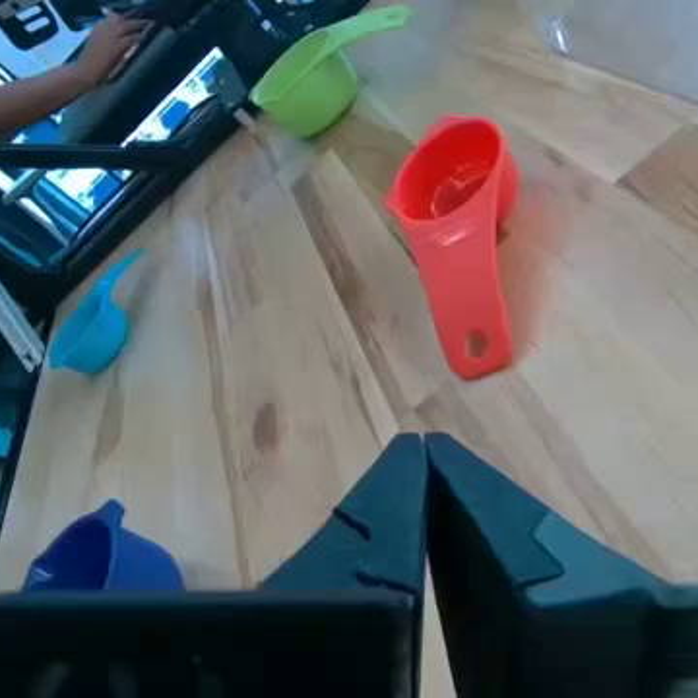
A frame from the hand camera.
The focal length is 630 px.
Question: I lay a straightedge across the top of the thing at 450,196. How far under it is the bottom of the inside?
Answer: roughly 0.024 m

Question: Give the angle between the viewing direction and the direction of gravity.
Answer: roughly 55 degrees

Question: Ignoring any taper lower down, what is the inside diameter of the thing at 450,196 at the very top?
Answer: roughly 0.056 m

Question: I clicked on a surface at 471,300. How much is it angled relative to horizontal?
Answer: roughly 20 degrees

